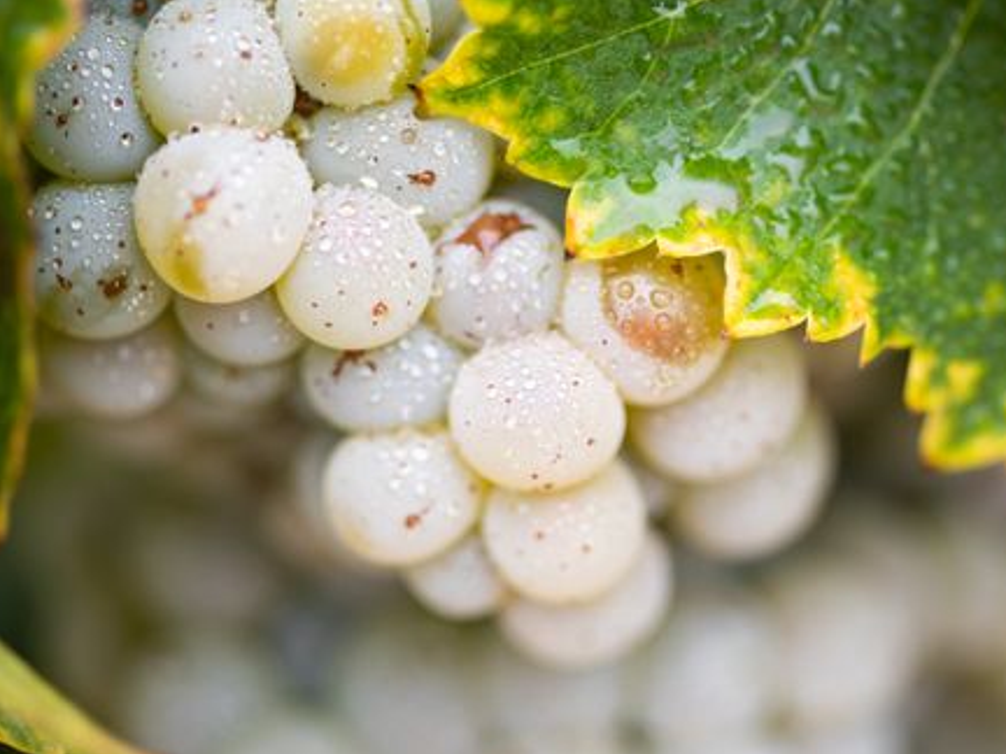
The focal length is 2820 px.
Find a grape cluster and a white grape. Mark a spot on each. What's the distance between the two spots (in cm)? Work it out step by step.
Grape cluster: pixel (383, 268), depth ~ 22.0 cm
White grape: pixel (404, 157), depth ~ 22.5 cm
Offset across the image ~ 0.9 cm
Depth offset = 22.5 - 22.0 = 0.5 cm
Straight-line distance = sqrt(offset across the image**2 + depth offset**2) = sqrt(0.9**2 + 0.5**2) = 1.0 cm
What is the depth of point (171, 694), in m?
0.283
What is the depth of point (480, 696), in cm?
27.4
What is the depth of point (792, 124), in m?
0.227
